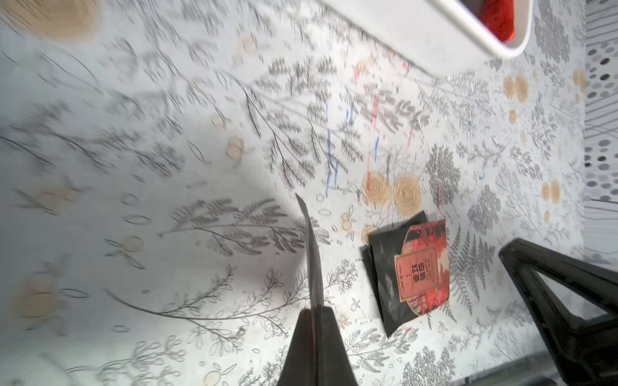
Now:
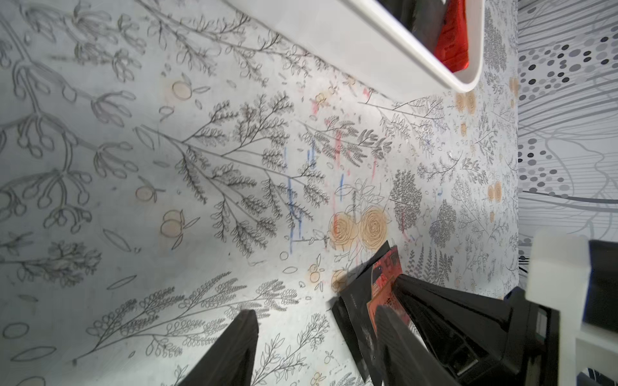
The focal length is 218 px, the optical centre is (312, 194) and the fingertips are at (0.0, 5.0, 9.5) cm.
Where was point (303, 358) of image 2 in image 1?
[331, 297]
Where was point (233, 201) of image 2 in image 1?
[281, 140]
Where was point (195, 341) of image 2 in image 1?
[243, 248]
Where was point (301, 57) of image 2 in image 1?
[345, 28]
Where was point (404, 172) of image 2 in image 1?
[441, 148]
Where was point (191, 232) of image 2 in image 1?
[247, 158]
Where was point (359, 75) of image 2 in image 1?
[399, 44]
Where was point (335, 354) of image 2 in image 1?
[362, 305]
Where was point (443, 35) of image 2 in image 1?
[488, 8]
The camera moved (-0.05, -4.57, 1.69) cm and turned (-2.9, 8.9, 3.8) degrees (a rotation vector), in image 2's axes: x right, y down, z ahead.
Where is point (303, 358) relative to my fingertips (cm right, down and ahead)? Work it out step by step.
Same point in image 1: (331, 297)
Lens distortion: small
Without the rotation = (331, 297) rotated by (2.9, -8.9, -3.8) degrees = (303, 283)
Disparity in y = 283 - 358 = -75 px
Pixels from centre = 283 - 194 = 89 px
Depth = (focal length * move down - pixels from centre * move ahead) / disparity = (218 * (-4.57) - 89 * 1.69) / (-75) = (-996.26 - 150.41) / (-75) = -1146.67 / (-75) = 15.3 cm
Right of the camera: about -0.6 cm
Down from the camera: about 10.8 cm
From the fingertips = (right, down, depth) - fingertips = (-0.6, 10.8, 15.3) - (0.0, 5.0, 9.5) = (-0.6, 5.8, 5.8) cm
Between the fingers? no
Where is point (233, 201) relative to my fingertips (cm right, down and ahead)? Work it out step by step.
Same point in image 1: (281, 140)
Lens distortion: small
Without the rotation = (281, 140) rotated by (2.9, -8.9, -3.8) degrees = (241, 129)
Disparity in y = 129 - 201 = -72 px
Pixels from centre = 129 - 194 = -65 px
Depth = (focal length * move down - pixels from centre * move ahead) / disparity = (218 * (-4.57) - (-65) * 1.69) / (-72) = (-996.26 - (-109.85)) / (-72) = -886.41 / (-72) = 12.3 cm
Right of the camera = (x - centre x) * depth / focal length = (233 - 312) * 12.3 / 218 = -4.5 cm
Down from the camera = (y - centre y) * depth / focal length = (201 - 194) * 12.3 / 218 = 0.4 cm
From the fingertips = (right, down, depth) - fingertips = (-4.5, 0.4, 12.3) - (0.0, 5.0, 9.5) = (-4.5, -4.6, 2.8) cm
Between the fingers? no
